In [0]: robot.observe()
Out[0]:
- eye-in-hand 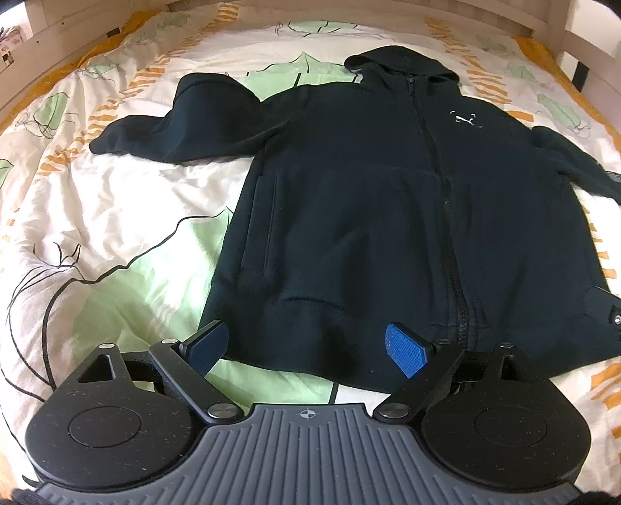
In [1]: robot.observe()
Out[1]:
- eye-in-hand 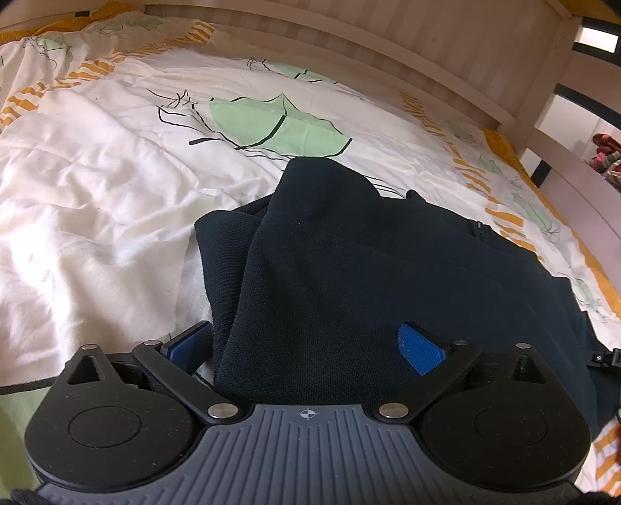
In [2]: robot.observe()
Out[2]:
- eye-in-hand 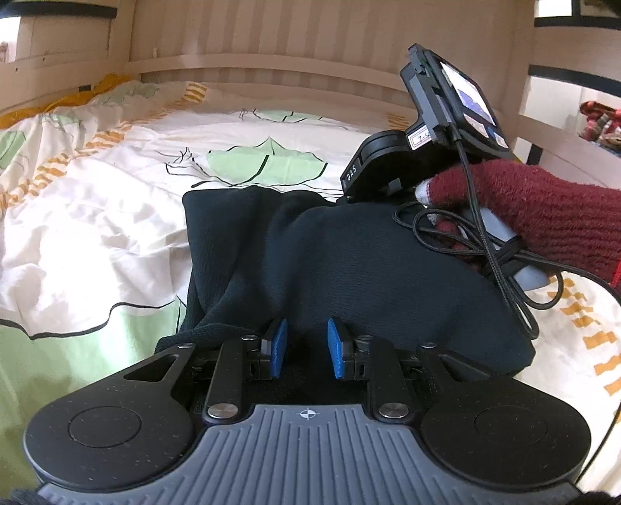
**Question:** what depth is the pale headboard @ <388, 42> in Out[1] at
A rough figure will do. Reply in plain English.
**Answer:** The distance from the camera to the pale headboard @ <388, 42> in Out[1] is 87 centimeters.

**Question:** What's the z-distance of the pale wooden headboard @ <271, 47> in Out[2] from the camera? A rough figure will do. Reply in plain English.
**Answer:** Measured from the camera, the pale wooden headboard @ <271, 47> in Out[2] is 100 centimeters away.

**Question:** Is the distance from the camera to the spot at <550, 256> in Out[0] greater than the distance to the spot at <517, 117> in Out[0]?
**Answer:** No

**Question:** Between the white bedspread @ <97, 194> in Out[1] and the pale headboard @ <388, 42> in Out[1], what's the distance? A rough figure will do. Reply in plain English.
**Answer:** The distance separating the white bedspread @ <97, 194> in Out[1] and the pale headboard @ <388, 42> in Out[1] is roughly 117 centimeters.

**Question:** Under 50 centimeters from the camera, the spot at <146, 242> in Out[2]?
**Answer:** Yes

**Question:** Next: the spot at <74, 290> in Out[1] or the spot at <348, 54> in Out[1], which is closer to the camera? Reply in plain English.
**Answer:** Measured from the camera, the closer of the spot at <74, 290> in Out[1] and the spot at <348, 54> in Out[1] is the spot at <74, 290> in Out[1].

